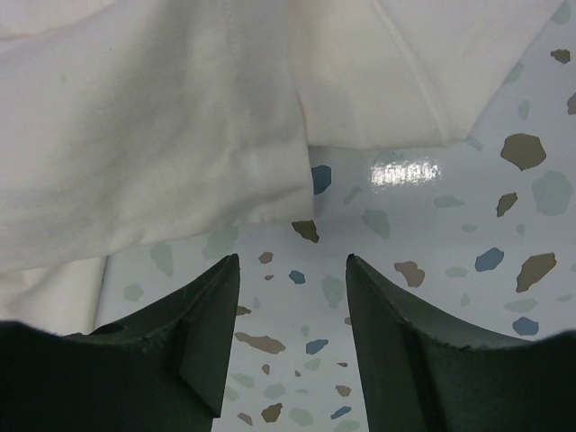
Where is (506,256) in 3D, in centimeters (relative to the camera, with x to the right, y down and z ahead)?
(11.1, 1.9, 18.4)

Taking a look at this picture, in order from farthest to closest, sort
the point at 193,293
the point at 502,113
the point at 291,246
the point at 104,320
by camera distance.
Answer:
the point at 104,320 > the point at 291,246 > the point at 502,113 > the point at 193,293

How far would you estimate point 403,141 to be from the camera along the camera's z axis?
165 mm

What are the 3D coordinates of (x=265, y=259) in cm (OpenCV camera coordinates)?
(-1.6, 2.1, 19.3)

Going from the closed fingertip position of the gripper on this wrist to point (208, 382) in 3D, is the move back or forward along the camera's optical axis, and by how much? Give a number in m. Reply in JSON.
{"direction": "back", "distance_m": 0.053}

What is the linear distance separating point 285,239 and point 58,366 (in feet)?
0.490

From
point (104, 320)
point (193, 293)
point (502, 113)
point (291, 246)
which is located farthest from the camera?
point (104, 320)

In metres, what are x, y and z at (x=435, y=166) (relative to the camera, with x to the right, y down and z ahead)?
(0.067, -0.026, 0.168)

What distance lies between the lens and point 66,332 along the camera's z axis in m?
0.222

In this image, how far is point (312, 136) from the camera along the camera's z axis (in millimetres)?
167

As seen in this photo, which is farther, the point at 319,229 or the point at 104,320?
the point at 104,320

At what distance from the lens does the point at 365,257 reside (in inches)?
7.45

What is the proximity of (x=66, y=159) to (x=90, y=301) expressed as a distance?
0.120 metres

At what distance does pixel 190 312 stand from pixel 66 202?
0.293 feet

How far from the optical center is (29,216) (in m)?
0.137

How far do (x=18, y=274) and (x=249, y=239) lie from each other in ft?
0.464

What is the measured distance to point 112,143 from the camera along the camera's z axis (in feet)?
0.423

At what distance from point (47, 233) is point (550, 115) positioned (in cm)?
22.6

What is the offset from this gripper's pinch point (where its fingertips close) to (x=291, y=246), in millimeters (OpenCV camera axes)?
(-1, -5, 40)

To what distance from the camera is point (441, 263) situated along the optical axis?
0.616 ft

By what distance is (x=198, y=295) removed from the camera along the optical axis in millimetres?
97

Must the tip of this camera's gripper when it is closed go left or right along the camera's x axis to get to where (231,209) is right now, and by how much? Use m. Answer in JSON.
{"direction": "left", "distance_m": 0.031}

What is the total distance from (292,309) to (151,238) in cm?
8.6

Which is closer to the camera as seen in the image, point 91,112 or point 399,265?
point 91,112

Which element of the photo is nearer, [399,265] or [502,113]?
[502,113]

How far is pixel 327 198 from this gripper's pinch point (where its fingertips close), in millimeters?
45

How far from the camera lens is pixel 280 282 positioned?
19.8 centimetres
